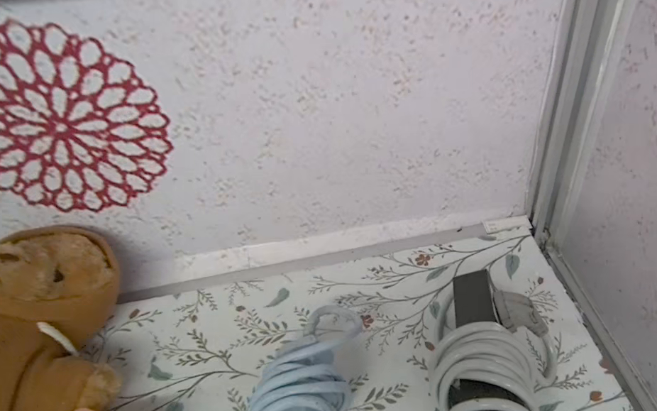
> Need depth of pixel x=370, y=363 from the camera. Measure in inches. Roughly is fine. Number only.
17
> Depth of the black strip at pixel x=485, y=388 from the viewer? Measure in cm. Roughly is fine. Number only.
31
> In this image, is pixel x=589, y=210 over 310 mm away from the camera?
yes
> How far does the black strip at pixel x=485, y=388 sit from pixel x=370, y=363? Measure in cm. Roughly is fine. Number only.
13
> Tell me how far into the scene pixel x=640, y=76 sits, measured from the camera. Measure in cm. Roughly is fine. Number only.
36
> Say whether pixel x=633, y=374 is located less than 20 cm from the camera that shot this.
no
